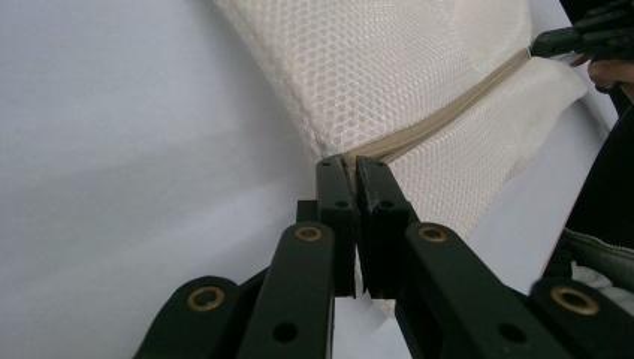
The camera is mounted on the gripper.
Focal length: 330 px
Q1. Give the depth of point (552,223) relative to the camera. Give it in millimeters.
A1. 299

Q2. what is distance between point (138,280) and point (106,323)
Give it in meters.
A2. 0.016

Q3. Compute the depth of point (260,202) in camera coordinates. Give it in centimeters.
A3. 15.0

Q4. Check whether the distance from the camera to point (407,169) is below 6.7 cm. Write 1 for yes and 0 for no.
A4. 0

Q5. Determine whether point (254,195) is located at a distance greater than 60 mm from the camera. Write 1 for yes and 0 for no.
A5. 1

